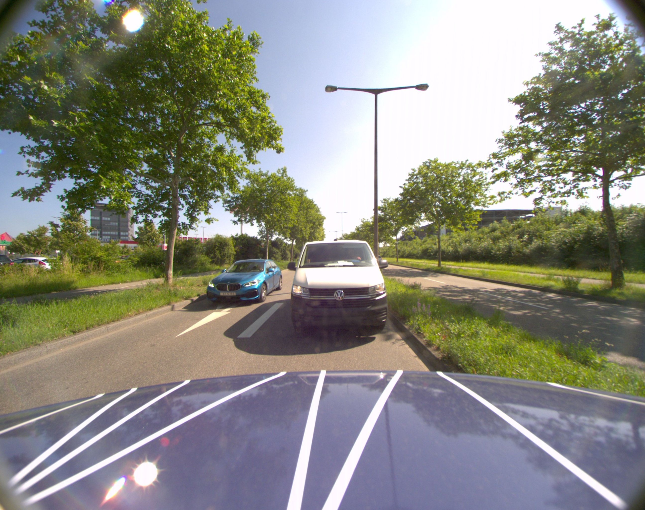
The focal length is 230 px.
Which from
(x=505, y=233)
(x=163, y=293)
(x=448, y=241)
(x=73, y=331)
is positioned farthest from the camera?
(x=448, y=241)

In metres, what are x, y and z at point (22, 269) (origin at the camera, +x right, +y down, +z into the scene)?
(-18.34, 0.73, 13.79)

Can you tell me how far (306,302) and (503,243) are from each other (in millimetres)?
38414

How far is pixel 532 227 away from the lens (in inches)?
1121

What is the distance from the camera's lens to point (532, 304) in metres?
8.00

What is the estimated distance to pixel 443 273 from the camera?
18.7m

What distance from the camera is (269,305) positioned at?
775 centimetres

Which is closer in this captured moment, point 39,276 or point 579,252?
point 39,276

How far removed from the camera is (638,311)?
6.85 meters

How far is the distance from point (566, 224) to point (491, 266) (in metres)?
9.44

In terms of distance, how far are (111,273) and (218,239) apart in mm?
13417

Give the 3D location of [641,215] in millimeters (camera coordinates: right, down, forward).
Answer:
(24388, -3207, 17393)

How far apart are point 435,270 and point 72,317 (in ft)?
73.7

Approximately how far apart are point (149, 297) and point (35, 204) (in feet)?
11.6

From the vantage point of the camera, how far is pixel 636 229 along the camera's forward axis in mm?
17734

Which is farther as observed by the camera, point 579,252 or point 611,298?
point 579,252

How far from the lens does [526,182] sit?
11.7m

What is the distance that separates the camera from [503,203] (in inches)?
533

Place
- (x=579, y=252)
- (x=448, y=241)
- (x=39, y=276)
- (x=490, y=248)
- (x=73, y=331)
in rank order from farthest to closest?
(x=448, y=241), (x=490, y=248), (x=579, y=252), (x=39, y=276), (x=73, y=331)

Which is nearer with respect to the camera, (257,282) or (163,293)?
(257,282)

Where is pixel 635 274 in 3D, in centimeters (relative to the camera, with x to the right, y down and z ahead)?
(2044, 110, 1484)

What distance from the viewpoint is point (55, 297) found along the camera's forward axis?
383 inches

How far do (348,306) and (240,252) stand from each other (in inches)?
1225
